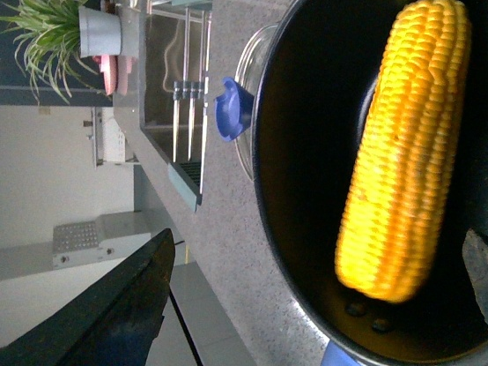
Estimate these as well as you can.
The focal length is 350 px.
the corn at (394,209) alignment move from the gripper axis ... Right by 4.8 cm, then down by 4.1 cm
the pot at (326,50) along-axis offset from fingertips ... 14.6 cm
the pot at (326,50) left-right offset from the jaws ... Right by 1.9 cm
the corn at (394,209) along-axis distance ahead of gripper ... 6.5 cm
